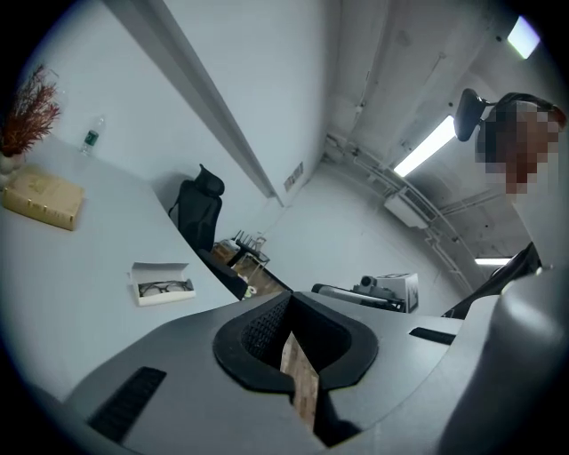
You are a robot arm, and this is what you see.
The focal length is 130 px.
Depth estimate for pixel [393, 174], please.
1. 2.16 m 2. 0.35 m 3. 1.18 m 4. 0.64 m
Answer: 1
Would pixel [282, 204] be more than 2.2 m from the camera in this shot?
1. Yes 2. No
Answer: 1
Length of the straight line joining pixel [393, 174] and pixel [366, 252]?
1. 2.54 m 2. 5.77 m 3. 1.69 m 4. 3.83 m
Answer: 3
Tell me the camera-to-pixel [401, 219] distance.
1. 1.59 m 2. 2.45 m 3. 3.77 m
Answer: 2
